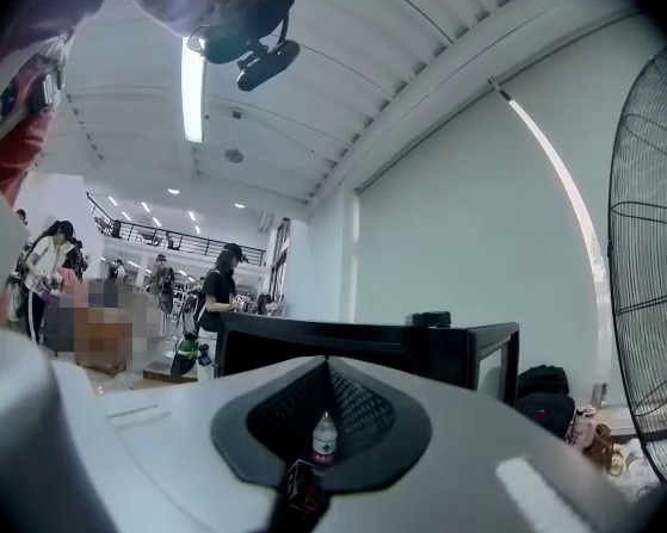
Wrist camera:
Nearer to camera: pixel (320, 208), or pixel (403, 293)?
pixel (403, 293)
Nearer to camera: pixel (340, 128), or pixel (417, 289)?
pixel (417, 289)
Nearer to camera: pixel (314, 202), or pixel (440, 230)?
pixel (440, 230)
